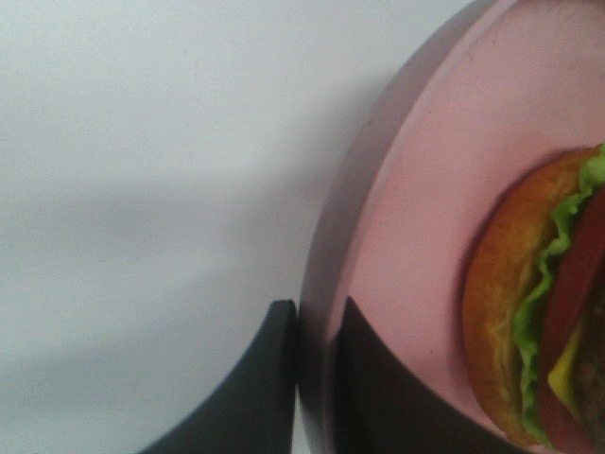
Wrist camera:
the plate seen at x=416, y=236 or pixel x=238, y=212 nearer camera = plate seen at x=416, y=236
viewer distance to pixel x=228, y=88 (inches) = 7.7
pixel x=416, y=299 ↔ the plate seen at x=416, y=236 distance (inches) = 0.7
